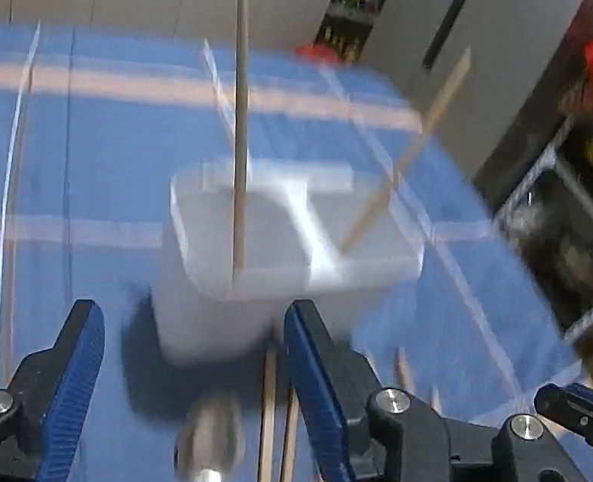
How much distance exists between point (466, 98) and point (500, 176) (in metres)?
0.32

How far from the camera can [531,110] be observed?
4.596 ft

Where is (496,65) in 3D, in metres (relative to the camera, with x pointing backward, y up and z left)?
(-1.442, 0.575, -0.721)

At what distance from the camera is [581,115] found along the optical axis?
1.33 meters

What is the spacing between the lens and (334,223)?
312 mm

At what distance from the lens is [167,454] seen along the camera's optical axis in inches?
9.32

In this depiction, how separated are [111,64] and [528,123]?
1.44 m

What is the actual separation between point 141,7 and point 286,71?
1.68 m

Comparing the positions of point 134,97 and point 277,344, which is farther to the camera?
point 134,97

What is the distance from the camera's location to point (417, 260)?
0.29 meters

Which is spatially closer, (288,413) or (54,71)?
(288,413)

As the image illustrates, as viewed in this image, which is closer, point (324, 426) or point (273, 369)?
point (324, 426)

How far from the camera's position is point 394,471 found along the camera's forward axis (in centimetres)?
7.2

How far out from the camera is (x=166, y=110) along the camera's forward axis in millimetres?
445

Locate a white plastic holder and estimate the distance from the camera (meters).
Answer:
(275,247), 0.279 meters

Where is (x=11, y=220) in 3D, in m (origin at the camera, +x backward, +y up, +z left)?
(-0.286, 0.011, 0.200)

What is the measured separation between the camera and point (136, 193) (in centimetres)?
35.6

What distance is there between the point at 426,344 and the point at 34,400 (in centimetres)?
34.0
